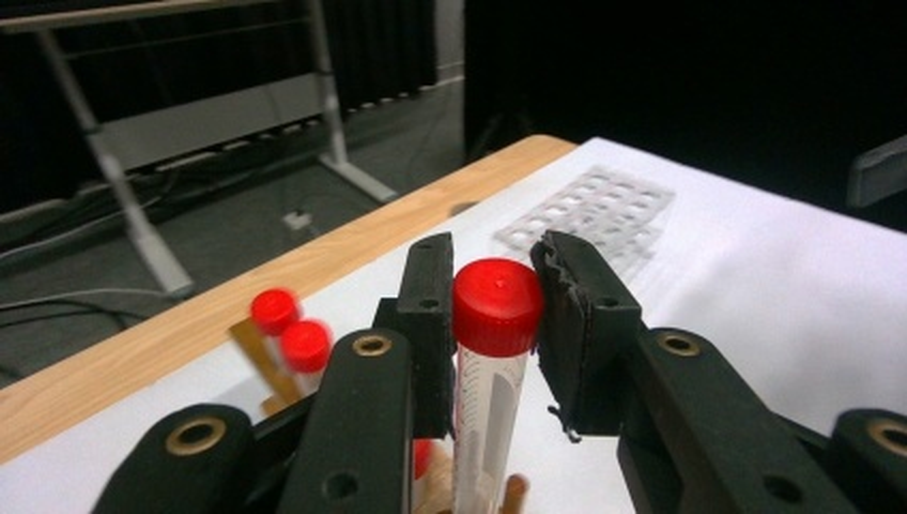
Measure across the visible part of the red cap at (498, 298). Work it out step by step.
Actual size ≈ 2.1 cm
Opposite edges: (498, 260), (498, 356)
Apparent size = 356 − 260 = 96 px
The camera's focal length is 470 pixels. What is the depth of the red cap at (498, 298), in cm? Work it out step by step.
Depth = focal length × actual size ÷ apparent size = 470 × 2.1 ÷ 96 = 10.3 cm
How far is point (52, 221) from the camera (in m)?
1.618
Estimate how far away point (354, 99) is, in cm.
236.5
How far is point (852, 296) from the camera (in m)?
0.398
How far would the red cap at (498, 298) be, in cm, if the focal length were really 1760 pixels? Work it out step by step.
Depth = focal length × actual size ÷ apparent size = 1760 × 2.1 ÷ 96 = 38.5 cm
